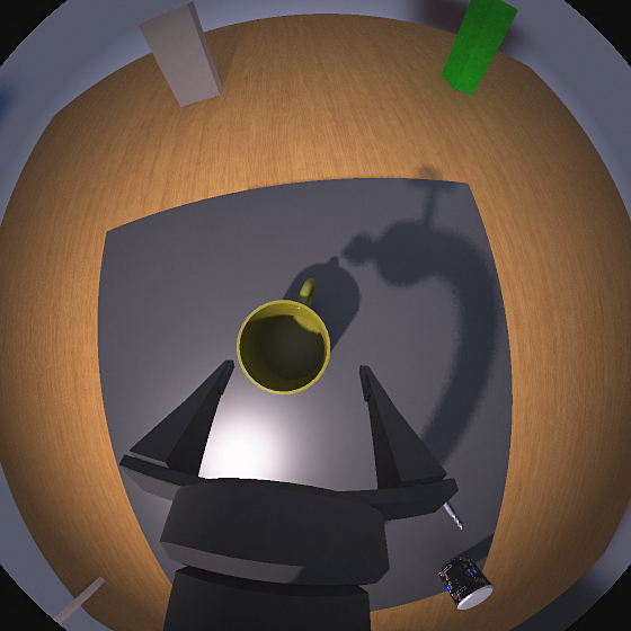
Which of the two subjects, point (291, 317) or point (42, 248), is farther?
point (42, 248)

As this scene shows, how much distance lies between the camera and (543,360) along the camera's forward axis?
40.38 inches

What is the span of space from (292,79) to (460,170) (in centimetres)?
141.7

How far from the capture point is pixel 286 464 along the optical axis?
30.6 centimetres

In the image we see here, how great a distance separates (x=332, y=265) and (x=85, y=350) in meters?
1.622

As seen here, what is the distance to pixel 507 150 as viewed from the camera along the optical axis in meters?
1.224

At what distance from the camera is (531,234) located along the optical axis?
1.126m

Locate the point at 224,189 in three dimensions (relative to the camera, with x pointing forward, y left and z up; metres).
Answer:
(1.161, 0.485, 0.672)

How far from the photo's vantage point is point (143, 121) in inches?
50.96

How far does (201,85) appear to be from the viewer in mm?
1140

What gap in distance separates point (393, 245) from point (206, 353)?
311mm

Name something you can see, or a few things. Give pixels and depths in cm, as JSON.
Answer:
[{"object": "mug", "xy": [284, 344], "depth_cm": 32.4}]

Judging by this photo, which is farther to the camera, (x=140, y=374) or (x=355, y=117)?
(x=355, y=117)

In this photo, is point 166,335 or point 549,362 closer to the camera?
point 166,335

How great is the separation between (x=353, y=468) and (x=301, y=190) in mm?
420

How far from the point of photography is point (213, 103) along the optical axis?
128.2cm

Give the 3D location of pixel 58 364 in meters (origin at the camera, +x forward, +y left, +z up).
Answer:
(1.041, 1.777, -0.338)

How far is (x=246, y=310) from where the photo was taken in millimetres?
335
